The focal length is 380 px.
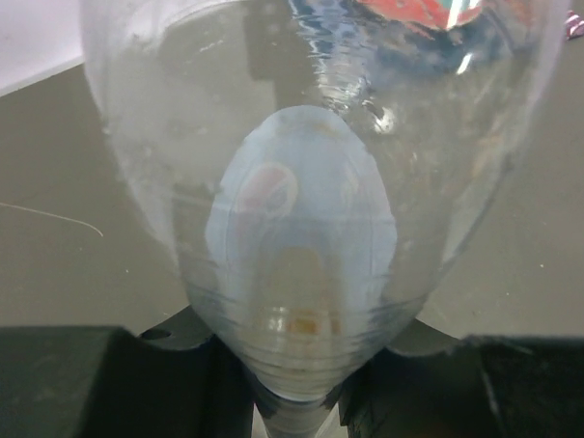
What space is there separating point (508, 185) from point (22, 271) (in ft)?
1.902

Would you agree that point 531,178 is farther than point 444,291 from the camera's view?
Yes

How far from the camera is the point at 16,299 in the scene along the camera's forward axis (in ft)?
1.350

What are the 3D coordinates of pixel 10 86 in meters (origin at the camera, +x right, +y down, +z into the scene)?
(-0.406, -0.191, 0.537)

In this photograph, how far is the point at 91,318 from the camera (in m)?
0.402

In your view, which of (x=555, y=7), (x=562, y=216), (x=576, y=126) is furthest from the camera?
(x=555, y=7)

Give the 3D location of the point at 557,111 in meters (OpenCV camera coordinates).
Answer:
(0.359, -0.146, 0.501)

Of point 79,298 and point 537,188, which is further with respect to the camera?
point 537,188

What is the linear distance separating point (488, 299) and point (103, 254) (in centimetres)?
43.1

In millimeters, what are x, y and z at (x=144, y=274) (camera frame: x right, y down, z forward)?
(-165, 62, 421)

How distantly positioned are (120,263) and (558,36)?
689 mm

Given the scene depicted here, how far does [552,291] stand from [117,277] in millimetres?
479

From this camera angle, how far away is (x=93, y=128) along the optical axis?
50.1cm

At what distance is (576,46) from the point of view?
1.794ft

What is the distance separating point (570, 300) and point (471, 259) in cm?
10.9

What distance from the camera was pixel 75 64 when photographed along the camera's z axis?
551mm

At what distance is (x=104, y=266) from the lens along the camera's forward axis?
1.394ft

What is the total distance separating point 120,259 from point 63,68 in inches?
12.88

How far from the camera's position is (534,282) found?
41.0cm

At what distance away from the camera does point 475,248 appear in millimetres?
427

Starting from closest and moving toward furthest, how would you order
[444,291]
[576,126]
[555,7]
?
[444,291]
[576,126]
[555,7]

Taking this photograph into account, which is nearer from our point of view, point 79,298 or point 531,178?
point 79,298

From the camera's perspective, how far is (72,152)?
1.597ft
